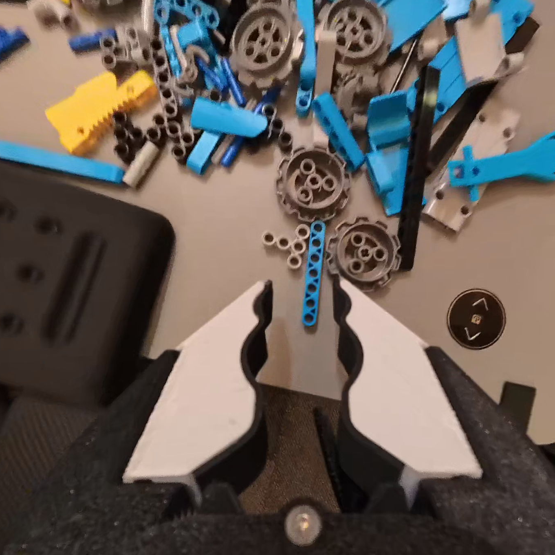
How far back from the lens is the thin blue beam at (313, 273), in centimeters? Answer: 18.0
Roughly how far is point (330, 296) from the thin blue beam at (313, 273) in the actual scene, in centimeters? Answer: 1.6
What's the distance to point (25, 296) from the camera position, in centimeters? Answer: 16.1
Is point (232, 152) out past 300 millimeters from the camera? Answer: nope
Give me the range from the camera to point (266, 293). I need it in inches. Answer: 4.9
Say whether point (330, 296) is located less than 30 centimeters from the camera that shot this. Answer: yep
